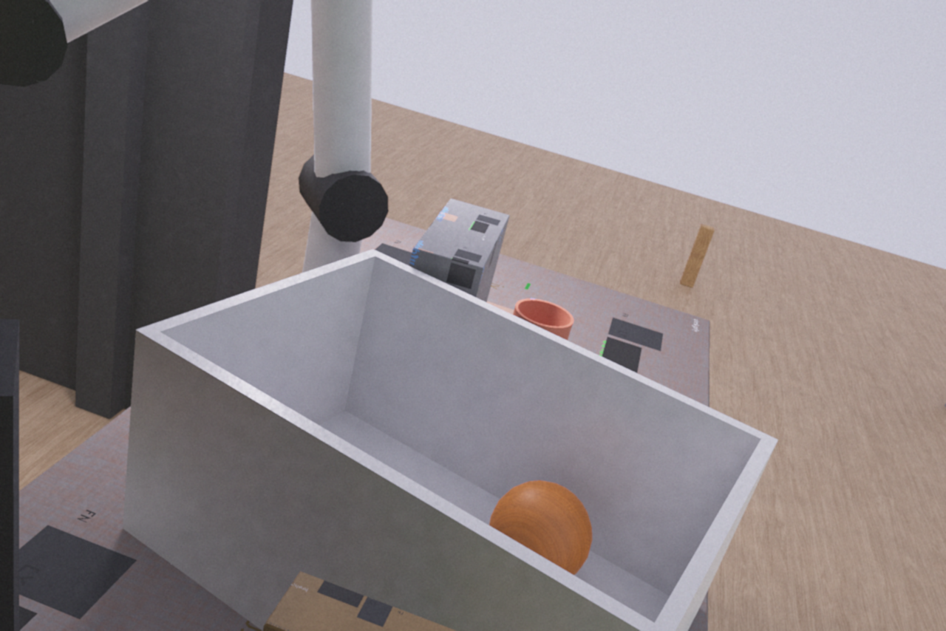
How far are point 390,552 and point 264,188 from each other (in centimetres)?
191.6

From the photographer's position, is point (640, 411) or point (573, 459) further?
point (573, 459)

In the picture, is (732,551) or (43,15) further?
(732,551)

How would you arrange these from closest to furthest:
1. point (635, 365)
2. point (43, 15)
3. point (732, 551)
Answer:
point (43, 15) < point (635, 365) < point (732, 551)

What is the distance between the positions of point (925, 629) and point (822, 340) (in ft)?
5.25

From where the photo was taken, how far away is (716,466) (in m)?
0.65

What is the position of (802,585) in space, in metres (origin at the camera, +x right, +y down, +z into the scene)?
(0.751, 0.615, 1.935)

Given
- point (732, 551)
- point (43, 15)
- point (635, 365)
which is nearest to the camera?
point (43, 15)

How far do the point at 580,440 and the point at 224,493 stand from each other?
29.1cm

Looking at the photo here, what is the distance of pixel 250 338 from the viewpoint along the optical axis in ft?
2.14

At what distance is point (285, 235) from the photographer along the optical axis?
3.03 meters

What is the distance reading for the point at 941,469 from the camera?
259.7 cm

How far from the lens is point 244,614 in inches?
22.98

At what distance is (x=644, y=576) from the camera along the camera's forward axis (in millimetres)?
708

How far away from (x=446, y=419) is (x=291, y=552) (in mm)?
253

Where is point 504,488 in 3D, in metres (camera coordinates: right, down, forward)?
(0.028, 0.155, 0.758)

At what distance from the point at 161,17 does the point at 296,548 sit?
131.6 centimetres

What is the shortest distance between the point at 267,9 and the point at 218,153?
53.4 centimetres

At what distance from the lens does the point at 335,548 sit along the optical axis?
519 mm

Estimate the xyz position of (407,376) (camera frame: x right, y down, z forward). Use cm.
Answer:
(-6.0, 5.6, 78.0)

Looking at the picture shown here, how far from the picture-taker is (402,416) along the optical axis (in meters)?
0.80

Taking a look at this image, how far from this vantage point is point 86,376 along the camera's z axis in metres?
1.86

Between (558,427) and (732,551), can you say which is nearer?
(558,427)
